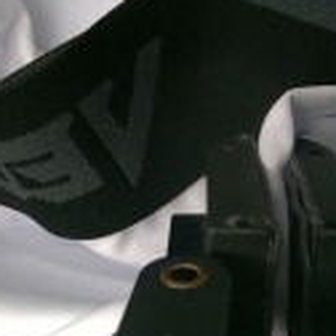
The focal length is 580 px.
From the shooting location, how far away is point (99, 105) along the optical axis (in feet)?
0.338

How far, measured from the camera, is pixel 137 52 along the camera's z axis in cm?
9.4

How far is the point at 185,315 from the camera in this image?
0.209ft

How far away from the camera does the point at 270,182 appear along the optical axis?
0.310 ft

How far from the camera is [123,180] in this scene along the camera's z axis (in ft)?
0.409

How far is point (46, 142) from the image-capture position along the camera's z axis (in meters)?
0.112

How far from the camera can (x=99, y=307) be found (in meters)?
0.147

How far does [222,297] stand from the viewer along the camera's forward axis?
0.066 metres

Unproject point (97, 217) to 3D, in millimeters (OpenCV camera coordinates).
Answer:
(-16, 12, 140)

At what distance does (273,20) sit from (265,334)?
4.8cm

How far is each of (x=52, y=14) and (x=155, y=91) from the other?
110 mm

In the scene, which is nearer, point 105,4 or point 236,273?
point 236,273

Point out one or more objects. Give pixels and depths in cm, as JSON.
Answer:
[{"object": "waistband", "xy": [153, 99], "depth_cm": 10.4}]

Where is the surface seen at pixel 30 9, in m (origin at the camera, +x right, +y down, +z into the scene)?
(-0.048, -0.056, 0.204)

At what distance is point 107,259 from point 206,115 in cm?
6.4

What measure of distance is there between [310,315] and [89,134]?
55mm

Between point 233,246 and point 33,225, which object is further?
point 33,225

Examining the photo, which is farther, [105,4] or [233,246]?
[105,4]
